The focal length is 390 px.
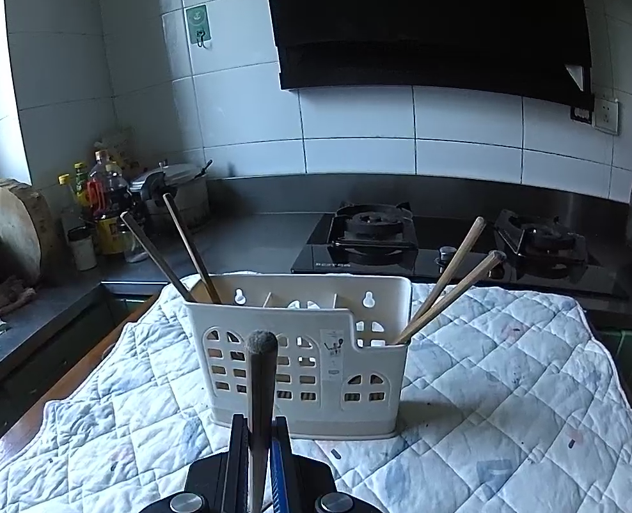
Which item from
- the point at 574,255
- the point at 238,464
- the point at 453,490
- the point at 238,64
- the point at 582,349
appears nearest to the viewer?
the point at 238,464

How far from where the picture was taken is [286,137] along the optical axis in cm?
115.4

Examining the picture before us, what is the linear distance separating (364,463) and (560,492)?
196mm

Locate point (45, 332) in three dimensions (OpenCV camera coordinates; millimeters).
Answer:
(-528, 132, 633)

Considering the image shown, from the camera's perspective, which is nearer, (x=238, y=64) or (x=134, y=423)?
(x=134, y=423)

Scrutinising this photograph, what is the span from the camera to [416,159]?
3.630 ft

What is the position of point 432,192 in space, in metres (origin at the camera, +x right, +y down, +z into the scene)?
(0.339, -0.192, 1.103)

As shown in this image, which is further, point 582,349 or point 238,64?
point 238,64

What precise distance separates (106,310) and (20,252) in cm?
27.6

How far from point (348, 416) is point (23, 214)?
0.818 meters

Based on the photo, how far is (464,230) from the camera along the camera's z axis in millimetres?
1005

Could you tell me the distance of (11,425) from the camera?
0.510 meters

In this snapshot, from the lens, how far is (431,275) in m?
0.749

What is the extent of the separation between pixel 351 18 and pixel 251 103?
0.407 m

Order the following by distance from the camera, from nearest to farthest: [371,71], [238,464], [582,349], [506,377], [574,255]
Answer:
[238,464]
[506,377]
[582,349]
[574,255]
[371,71]

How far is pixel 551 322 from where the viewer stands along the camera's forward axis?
52.6 centimetres

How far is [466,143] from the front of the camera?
3.461 feet

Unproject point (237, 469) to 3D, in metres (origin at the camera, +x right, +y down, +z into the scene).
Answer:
(-0.019, 0.053, 0.087)

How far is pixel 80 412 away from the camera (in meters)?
0.365

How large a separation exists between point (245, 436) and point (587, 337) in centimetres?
57.5

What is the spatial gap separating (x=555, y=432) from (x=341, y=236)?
0.653m

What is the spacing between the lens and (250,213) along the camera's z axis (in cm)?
122.4

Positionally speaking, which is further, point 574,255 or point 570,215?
point 570,215
